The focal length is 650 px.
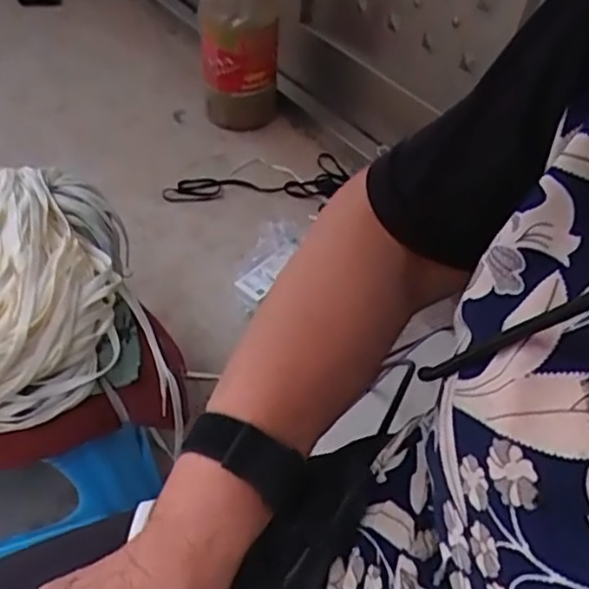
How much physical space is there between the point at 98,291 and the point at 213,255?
54.9 cm

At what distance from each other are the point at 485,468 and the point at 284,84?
1.328 meters

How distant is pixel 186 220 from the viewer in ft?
4.003

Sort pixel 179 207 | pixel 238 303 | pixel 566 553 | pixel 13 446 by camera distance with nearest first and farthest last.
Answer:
1. pixel 566 553
2. pixel 13 446
3. pixel 238 303
4. pixel 179 207

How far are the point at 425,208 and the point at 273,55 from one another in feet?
4.165

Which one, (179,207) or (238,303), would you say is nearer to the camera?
(238,303)

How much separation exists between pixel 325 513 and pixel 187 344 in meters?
0.697

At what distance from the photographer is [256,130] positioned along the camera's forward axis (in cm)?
154.0

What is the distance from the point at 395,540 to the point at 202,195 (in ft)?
3.557

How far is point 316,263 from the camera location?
0.331 m

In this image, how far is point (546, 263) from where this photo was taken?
9.68 inches

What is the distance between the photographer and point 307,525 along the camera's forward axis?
32.3 centimetres

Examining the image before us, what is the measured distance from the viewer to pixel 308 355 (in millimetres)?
325

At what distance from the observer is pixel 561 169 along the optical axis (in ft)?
0.786

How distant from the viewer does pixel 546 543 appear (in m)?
0.218

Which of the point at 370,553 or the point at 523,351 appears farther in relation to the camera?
the point at 370,553

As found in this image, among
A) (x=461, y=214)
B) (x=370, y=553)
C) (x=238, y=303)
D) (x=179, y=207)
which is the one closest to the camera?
(x=461, y=214)

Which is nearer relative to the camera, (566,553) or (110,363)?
(566,553)

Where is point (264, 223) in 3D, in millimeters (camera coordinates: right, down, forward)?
(-54, -127, 1151)

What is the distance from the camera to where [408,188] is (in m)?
0.308

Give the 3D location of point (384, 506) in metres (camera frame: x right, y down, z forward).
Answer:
(0.046, 0.108, 0.337)

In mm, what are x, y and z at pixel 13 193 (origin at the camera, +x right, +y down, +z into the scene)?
(-271, -98, 618)

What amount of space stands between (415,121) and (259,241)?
2.299 feet
